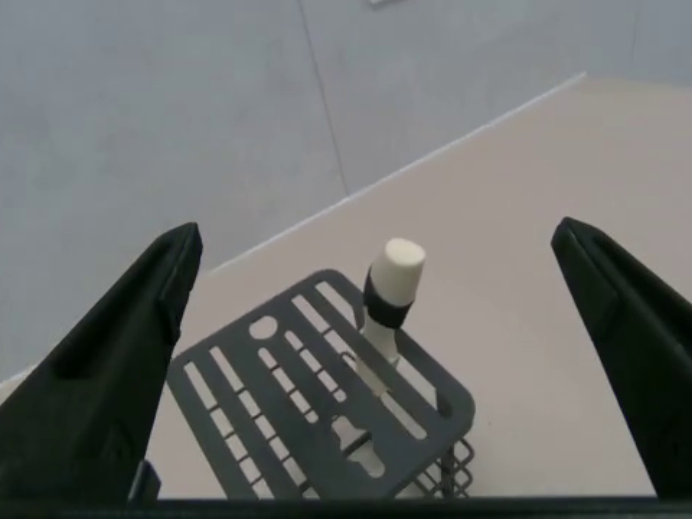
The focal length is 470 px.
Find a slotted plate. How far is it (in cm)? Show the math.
Location: (280, 405)
Opposite edges: (213, 469), (418, 345)
Size in pixels = sqrt((418 - 213)**2 + (469 - 345)**2) = 240 px
Actual size ~ 12.4 cm
Depth = focal length * actual size / size in pixels = 470 * 12.4 / 240 = 24.3 cm
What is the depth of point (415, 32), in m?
0.753
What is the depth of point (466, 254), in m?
0.680
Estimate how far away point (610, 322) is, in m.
0.109
